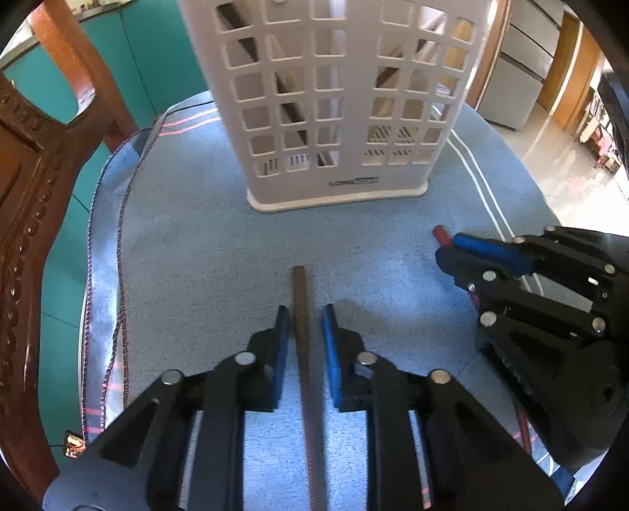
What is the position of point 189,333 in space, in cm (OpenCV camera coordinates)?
(-6.0, 4.2, 11.0)

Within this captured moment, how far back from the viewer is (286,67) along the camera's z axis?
0.226 ft

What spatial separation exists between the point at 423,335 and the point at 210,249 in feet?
0.416

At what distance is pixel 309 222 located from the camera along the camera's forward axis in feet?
0.464

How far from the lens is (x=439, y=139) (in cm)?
10.9

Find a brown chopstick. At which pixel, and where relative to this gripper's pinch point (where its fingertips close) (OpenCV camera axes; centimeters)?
(301,293), offset (-0.1, -1.4, -0.9)

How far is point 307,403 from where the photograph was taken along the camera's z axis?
9.7cm

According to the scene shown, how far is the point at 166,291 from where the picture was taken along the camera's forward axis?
12.0cm

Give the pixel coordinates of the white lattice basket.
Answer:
(334, 98)

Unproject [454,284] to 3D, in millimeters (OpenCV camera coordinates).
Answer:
(87, 18, 120)

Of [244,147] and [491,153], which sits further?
[491,153]

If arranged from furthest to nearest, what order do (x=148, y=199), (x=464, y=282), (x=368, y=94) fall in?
(x=148, y=199)
(x=464, y=282)
(x=368, y=94)

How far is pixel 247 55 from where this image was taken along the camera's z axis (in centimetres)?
6.6

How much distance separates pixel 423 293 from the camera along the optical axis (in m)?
0.119

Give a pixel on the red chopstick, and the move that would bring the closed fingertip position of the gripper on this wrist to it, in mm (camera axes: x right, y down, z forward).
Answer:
(439,234), offset (84, -46, 1)

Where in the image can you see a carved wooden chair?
[32,197]

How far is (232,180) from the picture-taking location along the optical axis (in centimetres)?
15.6

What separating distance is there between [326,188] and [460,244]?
90mm

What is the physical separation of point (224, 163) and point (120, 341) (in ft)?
0.462

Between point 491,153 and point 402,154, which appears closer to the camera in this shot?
point 402,154

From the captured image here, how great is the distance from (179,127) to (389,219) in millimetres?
202
